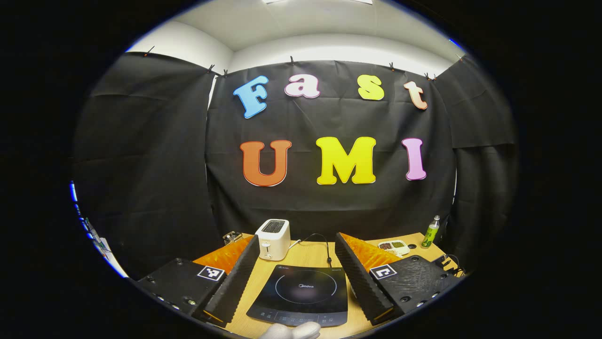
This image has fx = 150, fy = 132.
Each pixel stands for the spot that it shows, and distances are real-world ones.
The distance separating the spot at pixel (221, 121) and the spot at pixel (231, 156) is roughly 12.1 inches.
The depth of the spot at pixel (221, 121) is 35.6 inches.
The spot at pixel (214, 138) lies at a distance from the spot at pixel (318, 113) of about 28.5 inches.
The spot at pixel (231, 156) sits 35.3 inches from the camera.
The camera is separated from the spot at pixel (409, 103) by 29.3 inches.
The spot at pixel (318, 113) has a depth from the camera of 34.0 inches.
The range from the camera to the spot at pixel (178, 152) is 25.9 inches.
